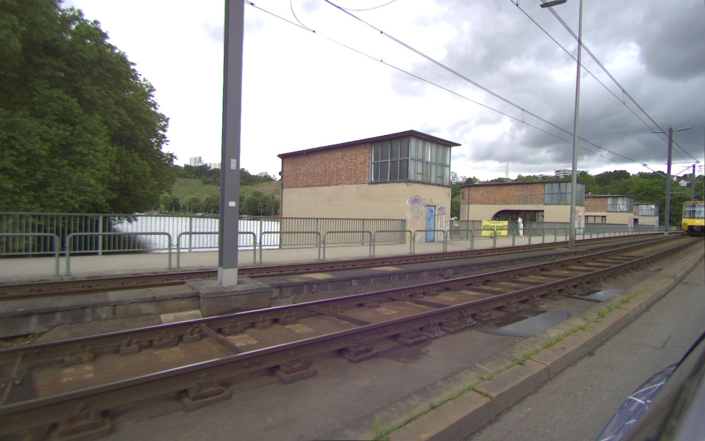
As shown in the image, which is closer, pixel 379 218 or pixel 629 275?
pixel 629 275

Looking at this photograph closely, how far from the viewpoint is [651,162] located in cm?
3422

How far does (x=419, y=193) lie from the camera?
62.3ft

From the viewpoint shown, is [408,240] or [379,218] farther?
[379,218]

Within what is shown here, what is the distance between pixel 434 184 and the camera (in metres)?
19.9

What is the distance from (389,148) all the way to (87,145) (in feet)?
68.1

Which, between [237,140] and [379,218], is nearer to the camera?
[237,140]

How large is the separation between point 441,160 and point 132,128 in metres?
38.2

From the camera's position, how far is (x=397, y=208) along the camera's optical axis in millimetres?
18998

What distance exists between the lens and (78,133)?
96.9 ft

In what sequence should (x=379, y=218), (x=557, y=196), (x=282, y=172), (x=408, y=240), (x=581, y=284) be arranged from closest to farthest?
1. (x=581, y=284)
2. (x=408, y=240)
3. (x=379, y=218)
4. (x=282, y=172)
5. (x=557, y=196)

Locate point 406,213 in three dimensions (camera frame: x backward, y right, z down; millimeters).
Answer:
(-18566, 2990, -137)

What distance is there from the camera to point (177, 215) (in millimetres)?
11939

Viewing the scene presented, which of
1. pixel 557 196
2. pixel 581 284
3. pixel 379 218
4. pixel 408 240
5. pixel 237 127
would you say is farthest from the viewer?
pixel 557 196

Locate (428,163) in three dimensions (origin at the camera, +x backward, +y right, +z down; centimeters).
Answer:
(-1955, 432, -271)

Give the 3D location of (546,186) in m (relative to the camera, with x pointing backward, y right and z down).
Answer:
(-39.07, 21.27, -3.07)

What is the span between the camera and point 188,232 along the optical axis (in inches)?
363

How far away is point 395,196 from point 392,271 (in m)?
12.0

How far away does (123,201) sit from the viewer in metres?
50.4

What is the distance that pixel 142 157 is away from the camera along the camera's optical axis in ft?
165

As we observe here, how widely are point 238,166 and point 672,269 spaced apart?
456 inches

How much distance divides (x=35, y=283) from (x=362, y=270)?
6.59 m

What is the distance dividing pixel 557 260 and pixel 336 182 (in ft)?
46.4
